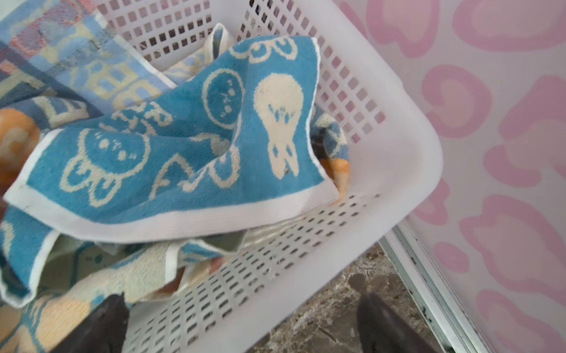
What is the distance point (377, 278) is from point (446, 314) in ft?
0.267

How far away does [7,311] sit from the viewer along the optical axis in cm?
16.5

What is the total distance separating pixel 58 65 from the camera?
0.192 metres

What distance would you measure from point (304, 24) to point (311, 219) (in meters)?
0.148

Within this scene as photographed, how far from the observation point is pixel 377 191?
0.195 metres

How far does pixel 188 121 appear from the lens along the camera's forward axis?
23.9 cm

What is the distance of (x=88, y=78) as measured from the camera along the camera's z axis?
0.214 metres

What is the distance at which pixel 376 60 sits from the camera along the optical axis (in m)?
0.202

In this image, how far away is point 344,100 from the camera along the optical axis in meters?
0.223

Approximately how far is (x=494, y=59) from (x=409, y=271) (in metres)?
0.180

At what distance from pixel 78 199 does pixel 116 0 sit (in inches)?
5.97

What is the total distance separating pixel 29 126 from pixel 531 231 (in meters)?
0.400

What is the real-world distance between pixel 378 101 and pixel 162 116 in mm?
177

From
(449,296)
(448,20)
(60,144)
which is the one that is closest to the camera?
(60,144)

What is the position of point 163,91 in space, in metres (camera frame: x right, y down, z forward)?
(-0.116, -0.077, 0.244)

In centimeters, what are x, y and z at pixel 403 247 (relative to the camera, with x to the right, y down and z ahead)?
(11.4, 6.4, 29.4)

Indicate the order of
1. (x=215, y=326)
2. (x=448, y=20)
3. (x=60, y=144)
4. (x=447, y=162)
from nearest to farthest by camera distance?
1. (x=215, y=326)
2. (x=60, y=144)
3. (x=448, y=20)
4. (x=447, y=162)

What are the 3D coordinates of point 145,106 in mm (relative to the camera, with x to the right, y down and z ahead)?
(-125, -59, 227)

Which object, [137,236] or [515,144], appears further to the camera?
[515,144]

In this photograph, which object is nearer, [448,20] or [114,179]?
[114,179]

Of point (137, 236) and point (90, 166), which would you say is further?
point (90, 166)

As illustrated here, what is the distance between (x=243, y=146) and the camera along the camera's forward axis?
0.511 feet

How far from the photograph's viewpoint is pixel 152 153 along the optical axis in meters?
0.199
